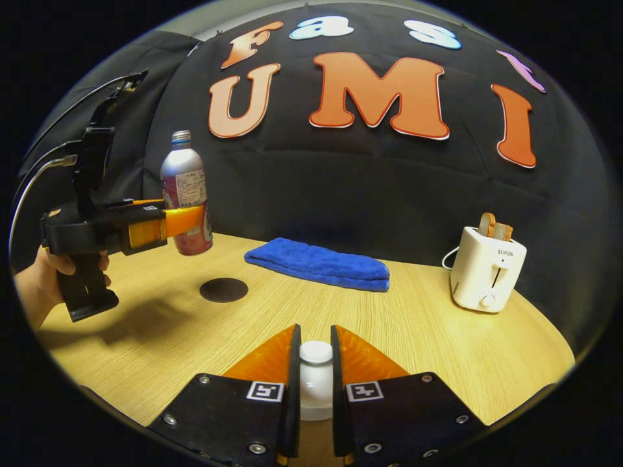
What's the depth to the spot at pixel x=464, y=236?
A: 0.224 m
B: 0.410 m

B: 0.410 m

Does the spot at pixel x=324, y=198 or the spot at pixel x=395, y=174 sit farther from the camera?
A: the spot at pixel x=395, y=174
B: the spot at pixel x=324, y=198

B: the spot at pixel x=324, y=198

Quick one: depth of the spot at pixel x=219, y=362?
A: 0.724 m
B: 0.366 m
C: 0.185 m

C: 0.185 m

